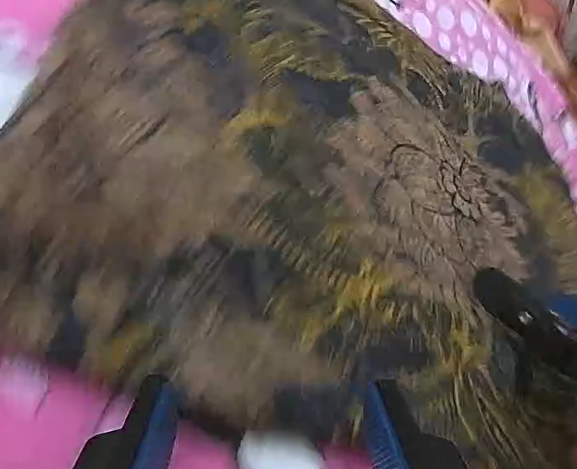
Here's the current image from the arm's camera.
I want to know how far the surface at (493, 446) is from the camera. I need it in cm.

18.2 cm

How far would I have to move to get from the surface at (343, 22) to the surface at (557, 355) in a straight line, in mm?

208 mm

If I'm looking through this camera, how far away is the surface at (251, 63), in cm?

20.6 cm

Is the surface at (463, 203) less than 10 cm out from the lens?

No

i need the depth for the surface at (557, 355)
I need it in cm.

20.1 cm

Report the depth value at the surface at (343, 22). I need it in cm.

27.9 cm

